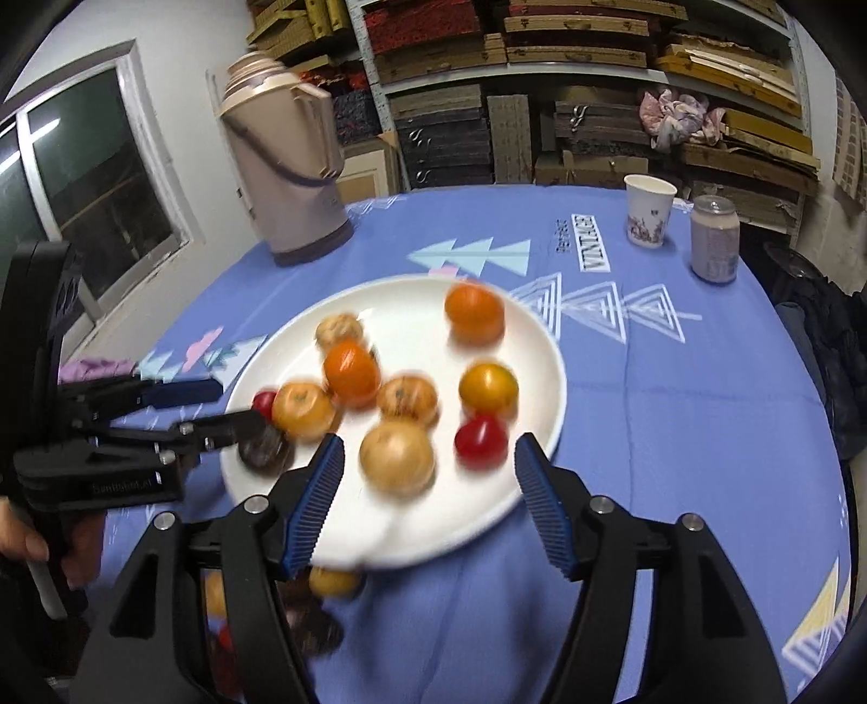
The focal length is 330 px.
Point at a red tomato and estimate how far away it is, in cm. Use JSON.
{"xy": [481, 440], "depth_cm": 17.9}
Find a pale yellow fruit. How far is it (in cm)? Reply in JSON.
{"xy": [397, 458], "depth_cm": 17.3}
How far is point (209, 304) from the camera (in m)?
0.487
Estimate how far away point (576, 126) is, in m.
0.933
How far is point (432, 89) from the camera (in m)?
1.030
